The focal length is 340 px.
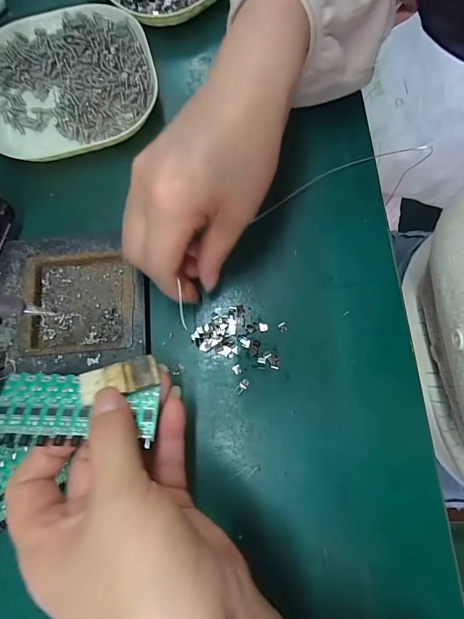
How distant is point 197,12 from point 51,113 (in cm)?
15.3

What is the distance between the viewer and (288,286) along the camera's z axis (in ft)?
0.781

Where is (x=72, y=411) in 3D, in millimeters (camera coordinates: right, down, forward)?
(-82, 52, 173)

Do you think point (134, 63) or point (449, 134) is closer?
point (134, 63)

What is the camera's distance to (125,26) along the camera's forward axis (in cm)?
28.1

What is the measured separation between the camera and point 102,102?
274mm

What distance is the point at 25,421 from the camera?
0.169m

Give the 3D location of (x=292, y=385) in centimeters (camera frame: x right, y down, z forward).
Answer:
(4.0, 5.0, 22.0)

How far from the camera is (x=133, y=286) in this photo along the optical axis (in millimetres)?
229

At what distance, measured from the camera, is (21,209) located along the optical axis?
10.17 inches

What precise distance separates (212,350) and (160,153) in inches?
4.85

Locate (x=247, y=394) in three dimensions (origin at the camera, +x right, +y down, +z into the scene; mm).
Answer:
(10, 56, 220)

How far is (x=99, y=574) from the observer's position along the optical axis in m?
0.115

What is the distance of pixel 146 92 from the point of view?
0.869 ft

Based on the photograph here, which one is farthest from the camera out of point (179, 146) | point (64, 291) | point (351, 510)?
point (64, 291)

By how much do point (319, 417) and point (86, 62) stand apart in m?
0.336

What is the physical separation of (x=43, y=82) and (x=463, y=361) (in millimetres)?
398

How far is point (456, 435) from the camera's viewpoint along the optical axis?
0.300 metres

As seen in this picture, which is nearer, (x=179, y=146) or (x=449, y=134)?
(x=179, y=146)

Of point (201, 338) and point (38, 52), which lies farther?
point (38, 52)

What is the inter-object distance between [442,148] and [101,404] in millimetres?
626

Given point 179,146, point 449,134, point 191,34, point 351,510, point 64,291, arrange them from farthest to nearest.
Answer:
point 449,134 > point 191,34 > point 64,291 > point 351,510 > point 179,146

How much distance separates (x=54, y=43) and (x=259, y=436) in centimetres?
36.0
